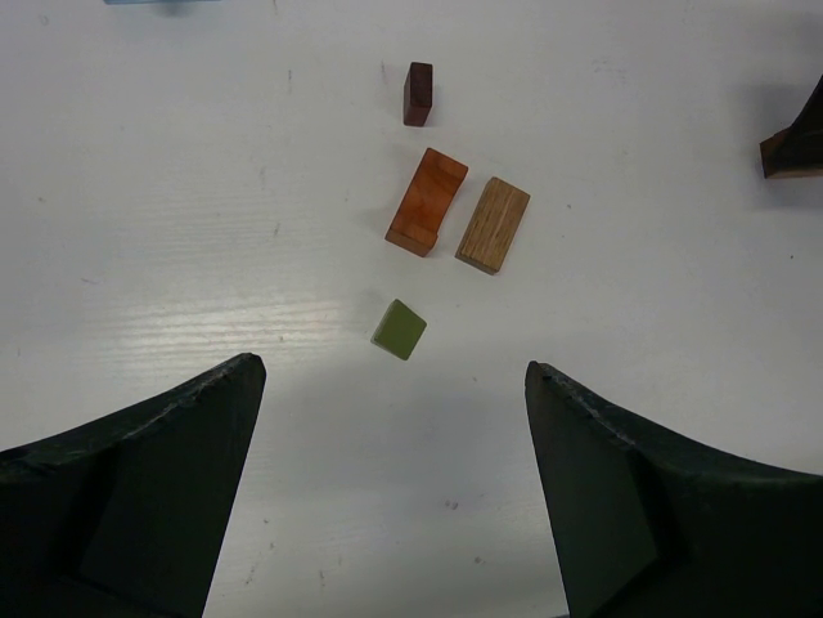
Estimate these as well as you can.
What is the remaining forward travel for the fingers to reach the small red-brown block at 439,177? Answer in cm. Just the number.
Answer: 19.2
In the left-right direction, how far is the dark brown cube from the fingers? Answer in cm.
Answer: right: 0.9
How deep is the tan-brown rectangle at 502,206 relative to the fingertips, in the gripper's pointing direction? Answer in cm. Just the number.
Answer: 19.0
By how much, and which way, is the small red-brown block at 439,177 off to the side of the gripper? Answer in cm.
Answer: right: 2.2
Along the approach direction, how far is the dark brown cube past the fingertips? Answer in cm. Just the number.
Answer: 23.2
Quick one: is the tan-brown rectangle at 502,206 leftward of the tool tip? (Y/N)
Answer: N.
